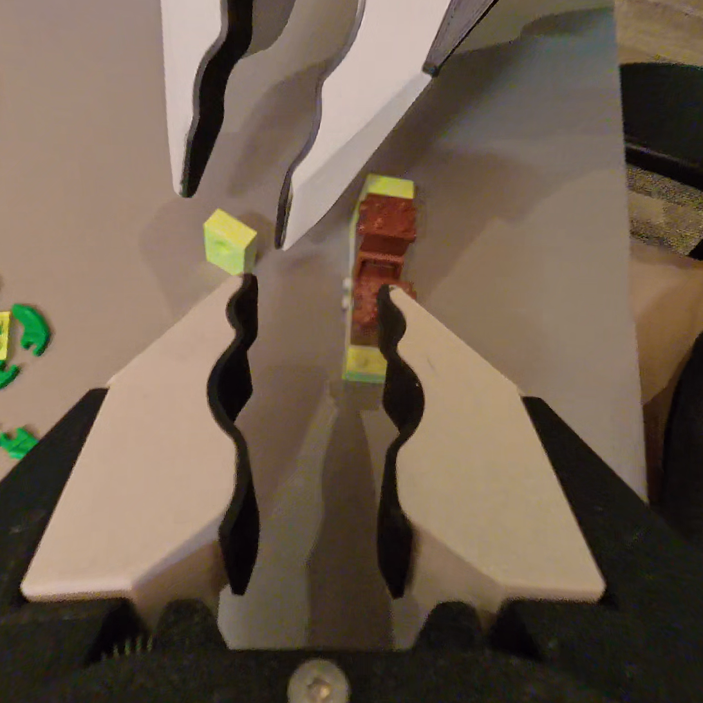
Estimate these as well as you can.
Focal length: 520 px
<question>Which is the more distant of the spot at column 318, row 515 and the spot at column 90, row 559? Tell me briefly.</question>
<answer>The spot at column 318, row 515, by depth.</answer>
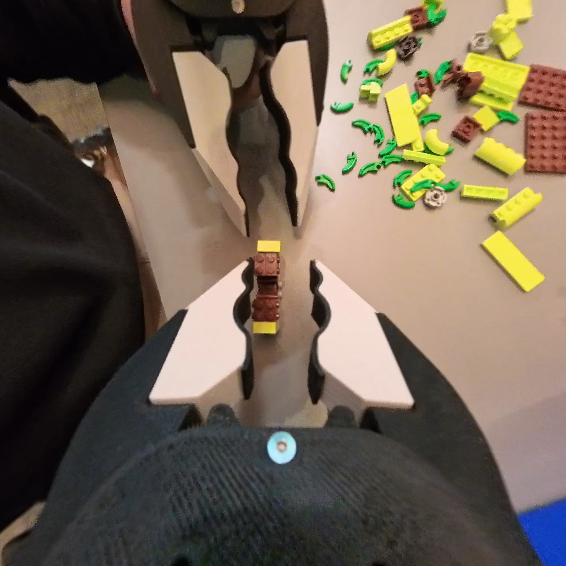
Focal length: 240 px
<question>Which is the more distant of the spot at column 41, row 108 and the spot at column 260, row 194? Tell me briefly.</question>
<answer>The spot at column 41, row 108, by depth.</answer>
